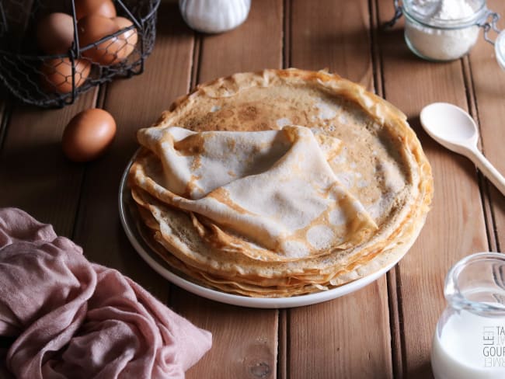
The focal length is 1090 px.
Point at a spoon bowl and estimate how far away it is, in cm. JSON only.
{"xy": [449, 126], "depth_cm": 102.7}
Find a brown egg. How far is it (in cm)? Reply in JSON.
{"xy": [88, 134], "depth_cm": 99.9}
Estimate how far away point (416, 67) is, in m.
1.109
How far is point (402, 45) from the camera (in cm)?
113.7
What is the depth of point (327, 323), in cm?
89.1
